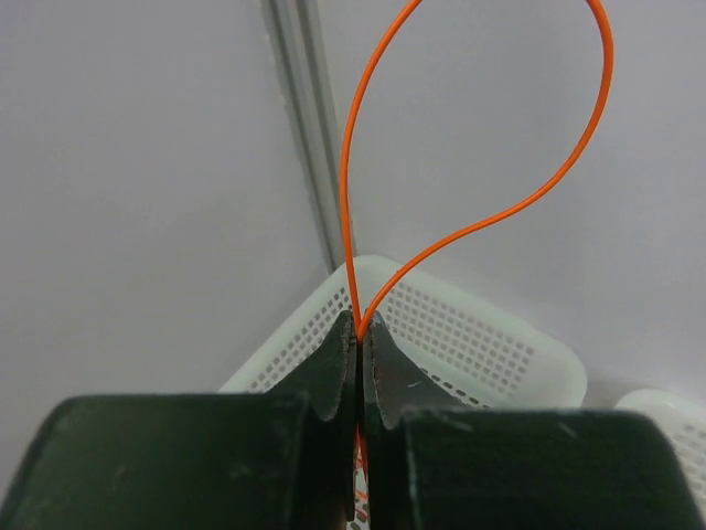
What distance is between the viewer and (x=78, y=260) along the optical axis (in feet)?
0.968

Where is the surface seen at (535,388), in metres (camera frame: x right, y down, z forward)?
(0.169, 0.117, 0.410)

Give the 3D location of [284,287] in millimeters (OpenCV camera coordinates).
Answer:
(-85, 25, 492)

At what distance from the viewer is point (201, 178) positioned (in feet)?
1.131

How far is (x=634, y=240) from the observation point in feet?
0.932

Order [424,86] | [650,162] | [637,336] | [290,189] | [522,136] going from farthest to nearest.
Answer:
[290,189], [637,336], [424,86], [522,136], [650,162]

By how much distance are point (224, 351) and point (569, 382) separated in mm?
338

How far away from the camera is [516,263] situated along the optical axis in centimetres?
36.9

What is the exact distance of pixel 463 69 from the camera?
0.284 meters

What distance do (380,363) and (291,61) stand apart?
1.035 ft

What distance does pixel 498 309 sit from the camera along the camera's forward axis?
42.0 cm

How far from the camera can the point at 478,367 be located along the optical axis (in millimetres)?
460

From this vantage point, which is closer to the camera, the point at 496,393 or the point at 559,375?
the point at 559,375

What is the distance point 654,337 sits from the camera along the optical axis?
1.065ft

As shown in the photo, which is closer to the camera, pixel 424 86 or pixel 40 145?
pixel 40 145

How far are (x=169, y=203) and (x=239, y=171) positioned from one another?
6.8 cm

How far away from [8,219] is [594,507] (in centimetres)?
31.9

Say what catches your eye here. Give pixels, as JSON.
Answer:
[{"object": "orange cable", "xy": [474, 226]}]
